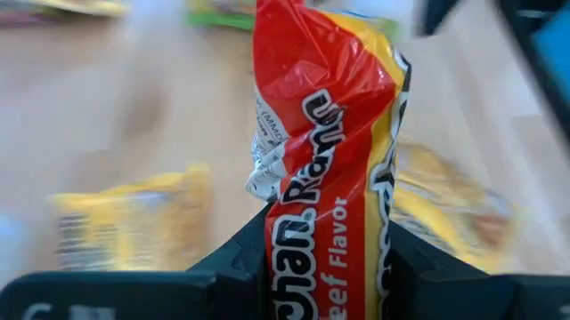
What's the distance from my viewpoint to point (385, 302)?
~6.9 cm
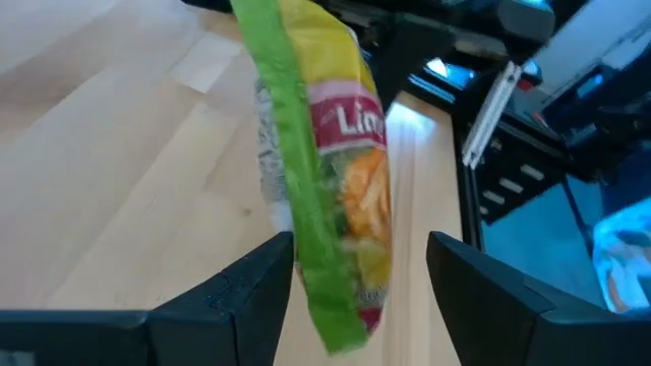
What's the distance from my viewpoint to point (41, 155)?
~25.6 cm
